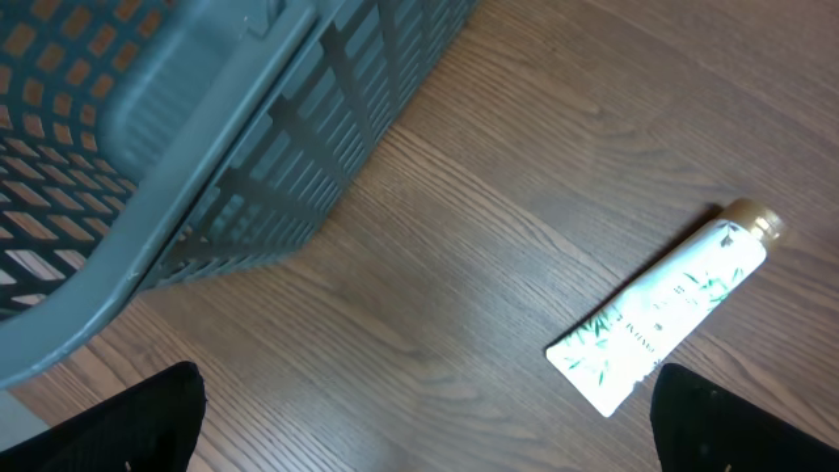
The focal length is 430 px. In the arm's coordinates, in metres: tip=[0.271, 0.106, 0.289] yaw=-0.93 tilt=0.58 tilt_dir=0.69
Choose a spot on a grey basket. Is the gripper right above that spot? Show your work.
Grey basket: at (178, 175)
Spot straight below the gripper: (429, 312)
Gap right in the picture ≈ -0.080 m
Gap up in the picture ≈ 0.058 m
Picture right, in the arm's axes = (cos(yaw), sin(yaw)) = (cos(-0.93), sin(-0.93)) = (0.598, -0.802)
Picture up, in the arm's axes = (-sin(yaw), cos(yaw)) = (0.802, 0.598)
Move = gap right × picture right + gap up × picture up = -0.080 × (0.598, -0.802) + 0.058 × (0.802, 0.598) = (-0.001, 0.099) m
Goal = tip + move = (0.271, 0.106) + (-0.001, 0.099) = (0.270, 0.205) m
Length of the move = √((-0.001)² + 0.099²) = 0.099 m
Lined up (within 0.02 m)? 0.099 ≥ 0.02, so no
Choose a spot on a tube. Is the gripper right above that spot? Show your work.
Tube: at (610, 353)
Spot straight below the gripper: (429, 312)
Gap right in the picture ≈ 0.154 m
Gap up in the picture ≈ -0.031 m
Picture right, in the arm's axes = (cos(yaw), sin(yaw)) = (cos(-0.93), sin(-0.93)) = (0.598, -0.802)
Picture up, in the arm's axes = (-sin(yaw), cos(yaw)) = (0.802, 0.598)
Move = gap right × picture right + gap up × picture up = 0.154 × (0.598, -0.802) + (-0.031) × (0.802, 0.598) = (0.067, -0.142) m
Goal = tip + move = (0.271, 0.106) + (0.067, -0.142) = (0.338, -0.036) m
Length of the move = √(0.067² + (-0.142)²) = 0.157 m
Lined up (within 0.02 m)? 0.157 ≥ 0.02, so no
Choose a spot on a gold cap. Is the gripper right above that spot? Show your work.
Gold cap: at (747, 211)
Spot straight below the gripper: (429, 312)
Gap right in the picture ≈ 0.262 m
Gap up in the picture ≈ 0.088 m
Picture right, in the arm's axes = (cos(yaw), sin(yaw)) = (cos(-0.93), sin(-0.93)) = (0.598, -0.802)
Picture up, in the arm's axes = (-sin(yaw), cos(yaw)) = (0.802, 0.598)
Move = gap right × picture right + gap up × picture up = 0.262 × (0.598, -0.802) + 0.088 × (0.802, 0.598) = (0.227, -0.158) m
Goal = tip + move = (0.271, 0.106) + (0.227, -0.158) = (0.498, -0.052) m
Length of the move = √(0.227² + (-0.158)²) = 0.277 m
Lined up (within 0.02 m)? 0.277 ≥ 0.02, so no
